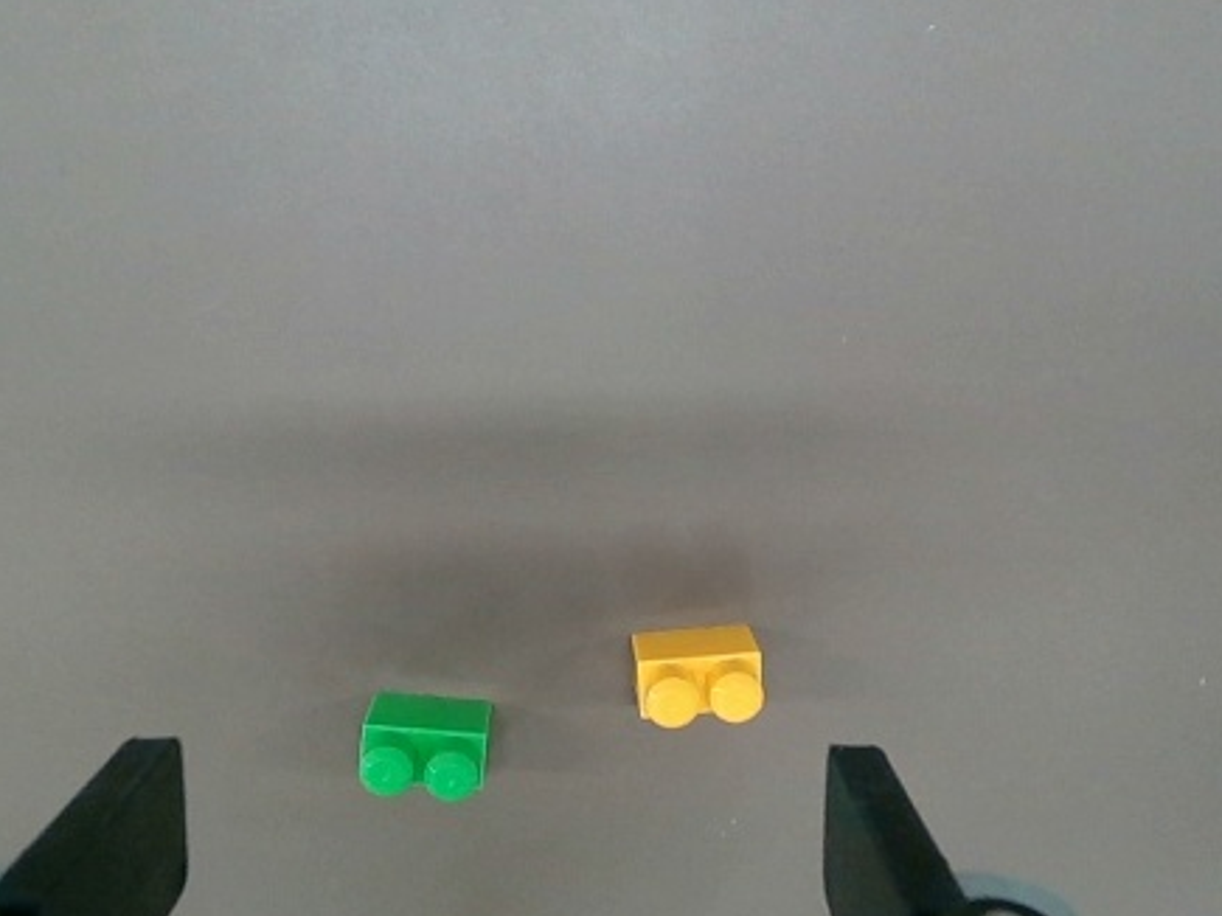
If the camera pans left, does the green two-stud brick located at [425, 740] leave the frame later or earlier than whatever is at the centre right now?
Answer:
later
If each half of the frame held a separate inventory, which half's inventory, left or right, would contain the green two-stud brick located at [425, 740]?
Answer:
left
